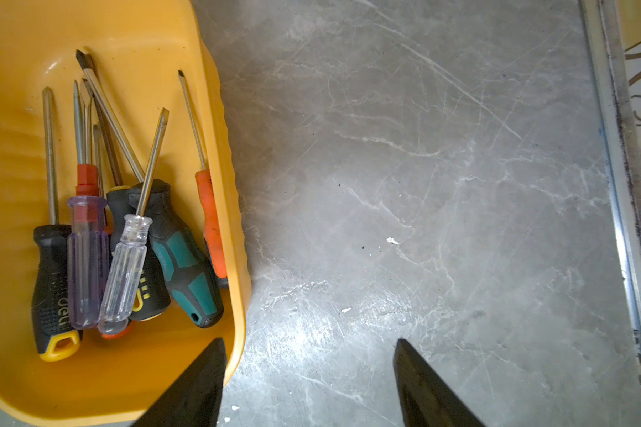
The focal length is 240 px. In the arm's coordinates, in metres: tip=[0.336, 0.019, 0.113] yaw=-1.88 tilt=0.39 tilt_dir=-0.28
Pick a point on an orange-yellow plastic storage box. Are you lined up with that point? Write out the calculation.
Orange-yellow plastic storage box: at (20, 39)
Going straight down, the gripper lands at: (305, 267)
Offset right in the picture ≈ -0.209 m
Offset up in the picture ≈ 0.162 m
Picture right, in the arm's axes = (cos(yaw), sin(yaw)) = (cos(-1.88), sin(-1.88)) = (-0.304, -0.953)
Picture up, in the arm's axes = (-sin(yaw), cos(yaw)) = (0.953, -0.304)
Move = offset right × picture right + offset up × picture up = -0.209 × (-0.304, -0.953) + 0.162 × (0.953, -0.304) = (0.218, 0.150) m
New position = tip + move = (0.336, 0.019) + (0.218, 0.150) = (0.554, 0.169) m
Distance to move = √(0.218² + 0.150²) = 0.265 m
Lined up (within 0.02 m)? 0.265 ≥ 0.02, so no
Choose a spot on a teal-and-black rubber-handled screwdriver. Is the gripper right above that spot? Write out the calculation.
Teal-and-black rubber-handled screwdriver: at (186, 265)
Going straight down, the gripper lands at: (305, 267)
Offset right in the picture ≈ -0.085 m
Offset up in the picture ≈ 0.010 m
Picture right, in the arm's axes = (cos(yaw), sin(yaw)) = (cos(-1.88), sin(-1.88)) = (-0.304, -0.953)
Picture up, in the arm's axes = (-sin(yaw), cos(yaw)) = (0.953, -0.304)
Move = offset right × picture right + offset up × picture up = -0.085 × (-0.304, -0.953) + 0.010 × (0.953, -0.304) = (0.035, 0.078) m
New position = tip + move = (0.336, 0.019) + (0.035, 0.078) = (0.371, 0.097) m
Distance to move = √(0.035² + 0.078²) = 0.085 m
Lined up (within 0.02 m)? 0.085 ≥ 0.02, so no
